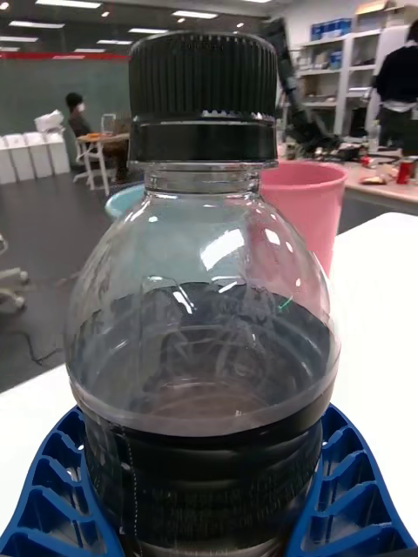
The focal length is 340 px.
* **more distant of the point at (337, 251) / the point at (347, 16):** the point at (347, 16)
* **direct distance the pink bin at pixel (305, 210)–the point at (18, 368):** 1.82 m
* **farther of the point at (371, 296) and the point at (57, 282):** the point at (57, 282)
